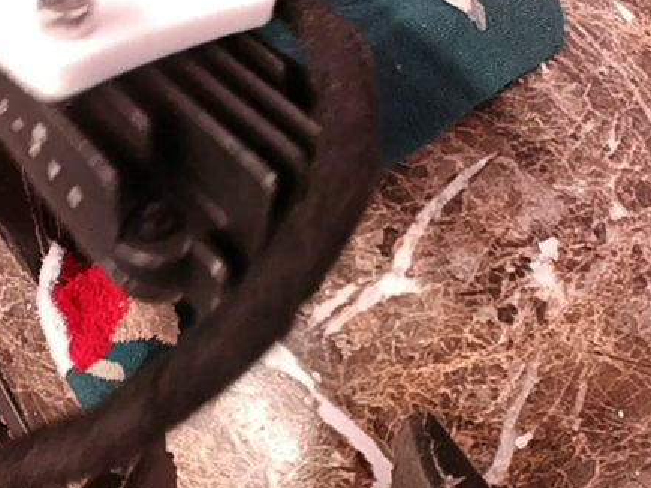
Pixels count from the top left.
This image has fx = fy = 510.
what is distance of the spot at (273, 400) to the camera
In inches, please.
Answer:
The depth is 5.7 inches.
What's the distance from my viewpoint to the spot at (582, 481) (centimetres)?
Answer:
The camera is 12.5 centimetres from the spot at (582, 481).
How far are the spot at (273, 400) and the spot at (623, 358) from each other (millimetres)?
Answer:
Around 103 millimetres, point to point.
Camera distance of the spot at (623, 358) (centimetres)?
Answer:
That's 12.9 centimetres.
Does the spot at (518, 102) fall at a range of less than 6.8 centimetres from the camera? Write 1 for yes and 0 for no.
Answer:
0
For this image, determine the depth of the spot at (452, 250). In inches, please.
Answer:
The camera is 5.6 inches from the spot at (452, 250).
